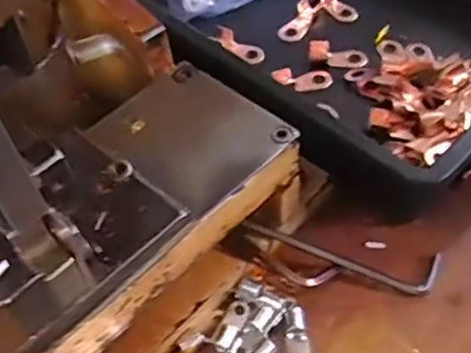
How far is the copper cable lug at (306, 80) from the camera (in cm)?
44.3
